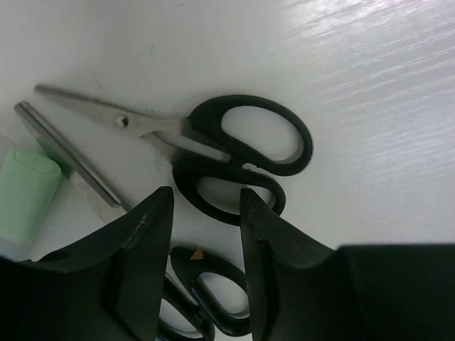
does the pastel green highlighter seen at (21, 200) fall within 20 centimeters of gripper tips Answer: yes
